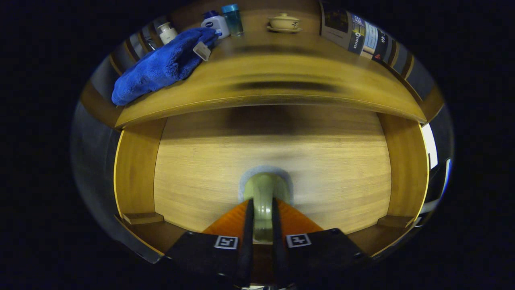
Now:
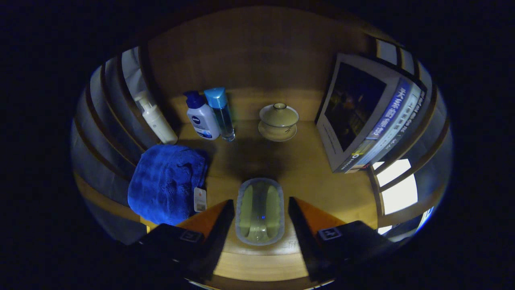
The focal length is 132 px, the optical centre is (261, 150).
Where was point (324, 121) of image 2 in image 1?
[326, 29]
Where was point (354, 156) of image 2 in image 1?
[356, 34]
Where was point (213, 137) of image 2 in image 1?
[223, 35]
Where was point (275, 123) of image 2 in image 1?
[281, 18]
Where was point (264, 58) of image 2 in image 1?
out of view
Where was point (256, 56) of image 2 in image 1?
out of view
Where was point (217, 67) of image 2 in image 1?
out of view
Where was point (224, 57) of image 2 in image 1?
out of view
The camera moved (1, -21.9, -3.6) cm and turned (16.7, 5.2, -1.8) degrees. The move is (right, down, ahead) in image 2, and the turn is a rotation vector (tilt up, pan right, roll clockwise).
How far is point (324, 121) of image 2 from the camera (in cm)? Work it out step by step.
Same point in image 1: (326, 29)
Lens distortion: too large to triangulate
Estimated depth ≈ 29.2 cm
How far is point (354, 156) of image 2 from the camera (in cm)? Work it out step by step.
Same point in image 1: (356, 34)
Lens distortion: too large to triangulate
Estimated depth ≈ 18.9 cm
